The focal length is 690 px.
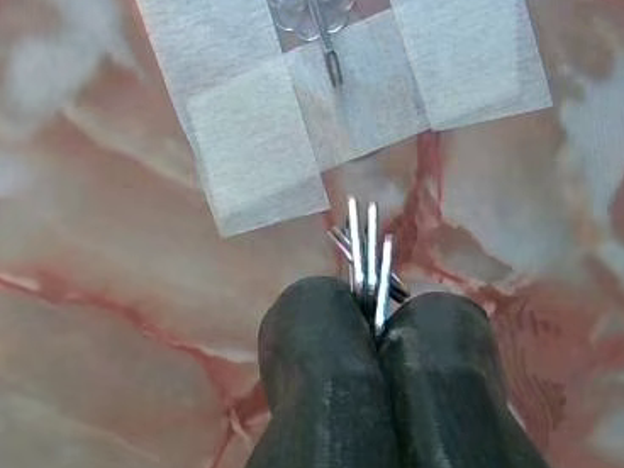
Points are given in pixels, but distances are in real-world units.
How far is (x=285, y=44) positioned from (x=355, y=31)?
0.02 metres

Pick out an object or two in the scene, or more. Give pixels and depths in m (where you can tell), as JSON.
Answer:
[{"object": "keys", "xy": [368, 250]}, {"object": "hook", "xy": [319, 14], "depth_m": 0.197}]

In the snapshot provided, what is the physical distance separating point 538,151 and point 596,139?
0.056 feet

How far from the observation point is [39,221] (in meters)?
0.21

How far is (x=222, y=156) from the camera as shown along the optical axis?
207mm

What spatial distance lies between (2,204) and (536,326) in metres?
0.17

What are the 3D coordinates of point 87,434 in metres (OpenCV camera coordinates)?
(-0.076, 0.069, 0.229)

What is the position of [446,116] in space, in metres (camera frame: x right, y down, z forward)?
(0.039, -0.034, 0.201)

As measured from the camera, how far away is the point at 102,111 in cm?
20.6

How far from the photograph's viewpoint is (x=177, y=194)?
21.0cm

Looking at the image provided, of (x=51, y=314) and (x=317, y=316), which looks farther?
(x=51, y=314)

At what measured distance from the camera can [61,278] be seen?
217mm

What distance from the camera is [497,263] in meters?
0.21

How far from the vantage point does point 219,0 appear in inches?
7.78

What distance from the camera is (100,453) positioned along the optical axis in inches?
9.06

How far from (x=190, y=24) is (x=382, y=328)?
13.3 cm

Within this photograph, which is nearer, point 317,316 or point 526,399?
point 317,316

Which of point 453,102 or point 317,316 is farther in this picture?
point 453,102
